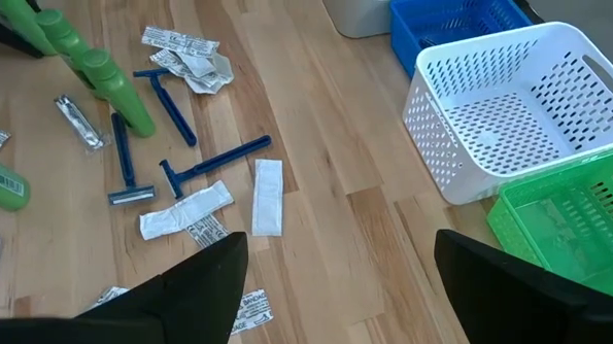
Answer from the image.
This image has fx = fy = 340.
Query: Relative to the white bin at (522,102), is steering to the right a move toward or away from it?
Result: toward
Query: To move the ribbed green cap at (99,65) to the centre of the picture, should it be slid left or right?
Result: right
Query: If the camera pans right, does the ribbed green cap at (99,65) leave the frame later or earlier than whatever is at the centre right now?
Result: earlier
